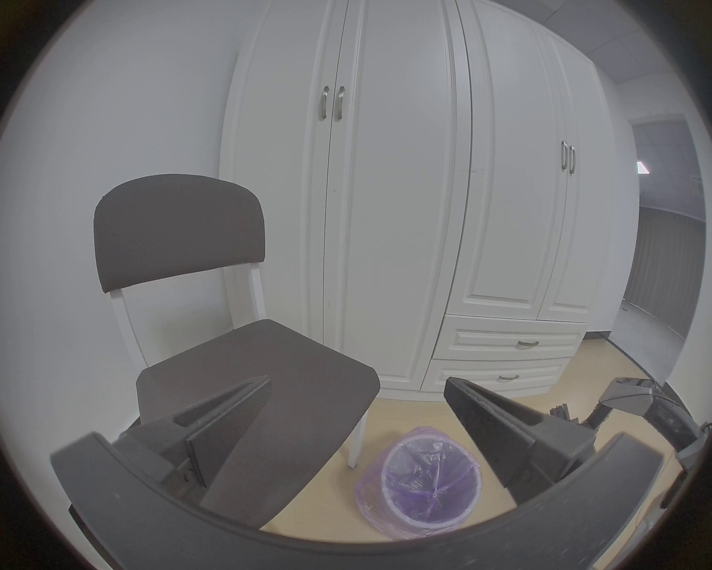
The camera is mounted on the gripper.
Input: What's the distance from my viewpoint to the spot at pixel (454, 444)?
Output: 357 millimeters
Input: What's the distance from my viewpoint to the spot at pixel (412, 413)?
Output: 692 millimeters
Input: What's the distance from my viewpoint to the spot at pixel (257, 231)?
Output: 445 millimeters
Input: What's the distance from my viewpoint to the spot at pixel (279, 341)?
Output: 414 millimeters
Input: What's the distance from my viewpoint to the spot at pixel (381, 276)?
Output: 574 millimeters
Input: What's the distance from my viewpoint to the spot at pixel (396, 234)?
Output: 529 millimeters
